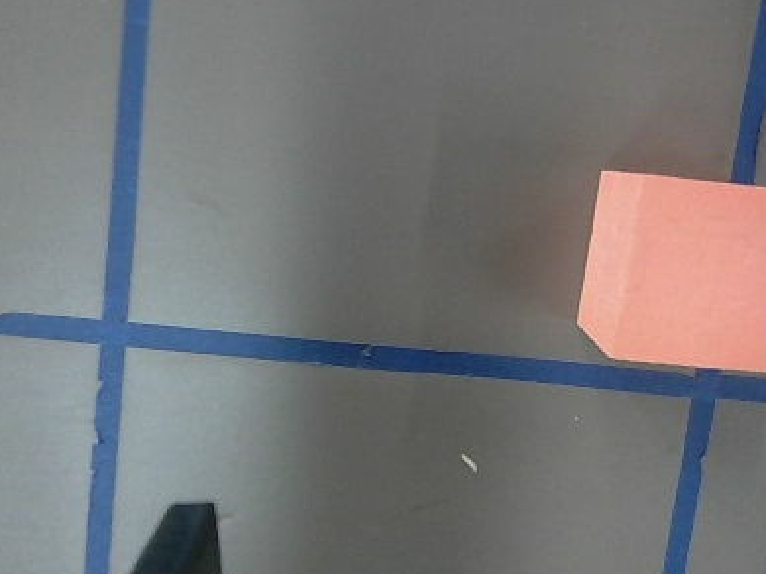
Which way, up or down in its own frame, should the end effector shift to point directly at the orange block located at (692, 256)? Up
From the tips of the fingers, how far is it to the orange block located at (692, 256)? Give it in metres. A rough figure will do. Approx. 0.17 m
